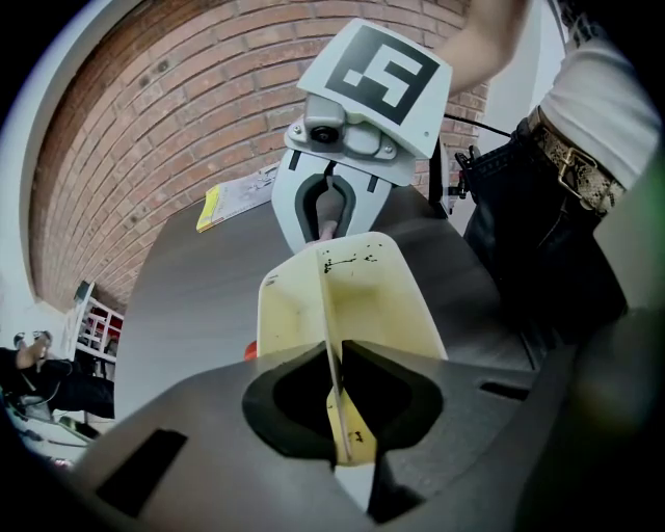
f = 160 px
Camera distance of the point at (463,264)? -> ~197mm
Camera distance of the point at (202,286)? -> ~234mm
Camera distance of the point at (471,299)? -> ~168mm
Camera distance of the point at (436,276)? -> ~194mm
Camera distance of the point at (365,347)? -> ~90mm
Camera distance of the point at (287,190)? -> ~116mm
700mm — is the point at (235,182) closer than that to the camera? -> yes
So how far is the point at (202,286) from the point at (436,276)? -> ~384mm
